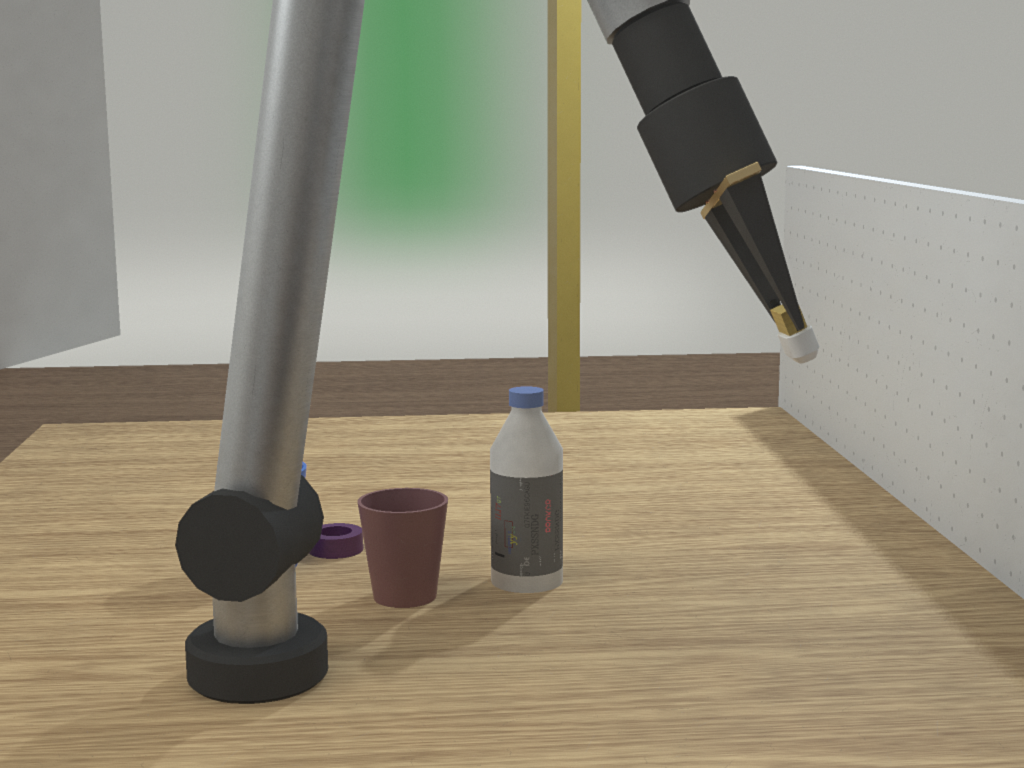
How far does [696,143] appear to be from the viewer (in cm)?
87.2

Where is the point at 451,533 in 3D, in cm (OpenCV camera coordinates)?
(-6.0, 14.8, 138.1)

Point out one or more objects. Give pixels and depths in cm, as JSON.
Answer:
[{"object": "plug", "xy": [795, 339], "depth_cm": 88.3}, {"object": "bottle", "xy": [526, 498], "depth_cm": 119.5}]

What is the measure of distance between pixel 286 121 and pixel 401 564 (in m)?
0.410

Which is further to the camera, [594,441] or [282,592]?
[594,441]

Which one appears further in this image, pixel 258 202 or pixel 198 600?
pixel 198 600

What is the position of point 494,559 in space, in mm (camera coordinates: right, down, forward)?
(-15, 154, 1224)

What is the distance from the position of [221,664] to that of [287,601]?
0.211 ft

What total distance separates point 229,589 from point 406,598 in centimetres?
22.6

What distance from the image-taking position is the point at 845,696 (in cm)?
99.7

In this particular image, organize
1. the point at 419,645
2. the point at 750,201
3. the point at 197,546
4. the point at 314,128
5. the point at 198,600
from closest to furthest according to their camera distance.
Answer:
the point at 750,201, the point at 314,128, the point at 197,546, the point at 419,645, the point at 198,600

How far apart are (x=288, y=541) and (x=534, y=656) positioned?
22.0cm

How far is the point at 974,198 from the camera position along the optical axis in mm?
1273

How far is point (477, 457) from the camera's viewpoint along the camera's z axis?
1677 mm

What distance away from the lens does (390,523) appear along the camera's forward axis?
1.153 meters

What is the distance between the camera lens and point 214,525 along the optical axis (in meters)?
0.973

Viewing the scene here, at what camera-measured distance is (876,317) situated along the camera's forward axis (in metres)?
1.543

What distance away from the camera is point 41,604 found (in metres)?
1.191
